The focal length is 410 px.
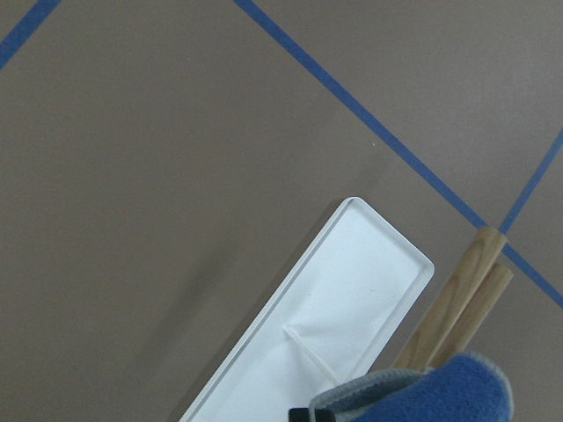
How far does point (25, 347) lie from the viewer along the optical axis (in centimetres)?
27.7

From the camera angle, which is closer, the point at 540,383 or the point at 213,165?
the point at 213,165

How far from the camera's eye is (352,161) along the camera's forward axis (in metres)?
0.34

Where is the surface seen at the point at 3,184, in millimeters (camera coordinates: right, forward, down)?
(-182, 267, -19)

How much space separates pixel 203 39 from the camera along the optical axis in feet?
0.97

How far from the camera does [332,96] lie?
329 mm

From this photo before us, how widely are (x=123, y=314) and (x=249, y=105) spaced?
17.9 cm

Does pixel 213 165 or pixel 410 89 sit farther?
pixel 410 89

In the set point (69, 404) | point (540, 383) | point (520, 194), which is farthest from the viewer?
point (540, 383)

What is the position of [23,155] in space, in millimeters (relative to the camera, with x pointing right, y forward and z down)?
(-171, 269, -38)

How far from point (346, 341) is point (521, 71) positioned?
297 mm

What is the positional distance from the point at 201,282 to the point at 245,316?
0.145 feet

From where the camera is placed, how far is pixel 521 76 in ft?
1.25

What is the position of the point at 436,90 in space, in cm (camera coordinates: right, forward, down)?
(13.5, 35.6, -10.7)

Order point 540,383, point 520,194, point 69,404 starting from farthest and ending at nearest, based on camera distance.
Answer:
point 540,383
point 520,194
point 69,404

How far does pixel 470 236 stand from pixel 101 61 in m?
0.34

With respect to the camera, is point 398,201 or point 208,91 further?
point 398,201

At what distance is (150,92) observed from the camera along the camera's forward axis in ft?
0.95

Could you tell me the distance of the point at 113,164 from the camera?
0.938 feet

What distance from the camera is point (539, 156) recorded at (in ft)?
1.30

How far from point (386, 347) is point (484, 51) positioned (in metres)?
0.28

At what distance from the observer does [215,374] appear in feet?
1.04

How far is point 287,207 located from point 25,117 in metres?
0.19
